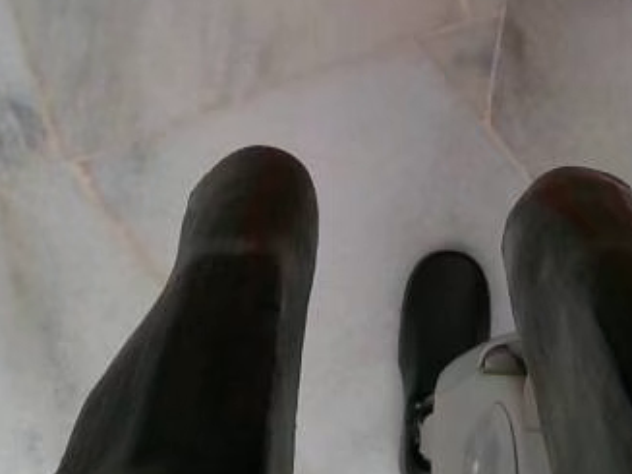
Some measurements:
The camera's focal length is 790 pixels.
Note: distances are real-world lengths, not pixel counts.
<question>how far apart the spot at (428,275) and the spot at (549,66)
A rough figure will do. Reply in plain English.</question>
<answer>I'd say 20 centimeters.</answer>
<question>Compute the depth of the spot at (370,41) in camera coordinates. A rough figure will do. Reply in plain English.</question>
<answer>Looks like 65 centimeters.</answer>
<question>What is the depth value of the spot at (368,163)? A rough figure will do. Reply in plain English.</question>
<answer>Maybe 65 centimeters.</answer>
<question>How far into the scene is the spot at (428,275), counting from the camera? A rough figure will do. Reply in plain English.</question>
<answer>63 centimeters.</answer>
